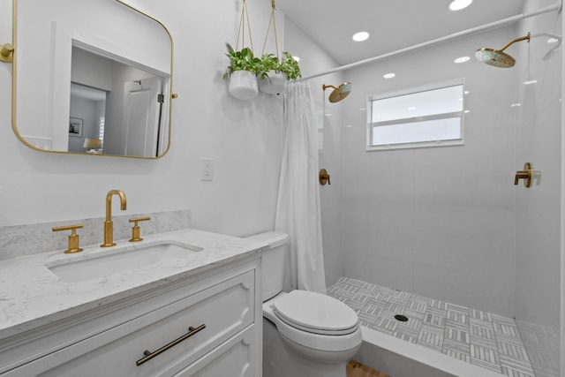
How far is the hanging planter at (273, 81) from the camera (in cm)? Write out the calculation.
Endpoints: (258, 80), (288, 80)
Physical span ≈ 19.7 cm
Apparent span = 288 - 258 = 30 px
Focal length ≈ 260 px
Depth = focal length × physical span / apparent span = 260 × 19.7 / 30 = 170.7 cm
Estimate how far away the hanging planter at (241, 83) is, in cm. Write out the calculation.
Endpoints: (227, 85), (258, 85)
Physical span ≈ 17.9 cm
Apparent span = 258 - 227 = 31 px
Depth = focal length × physical span / apparent span = 260 × 17.9 / 31 = 150.1 cm
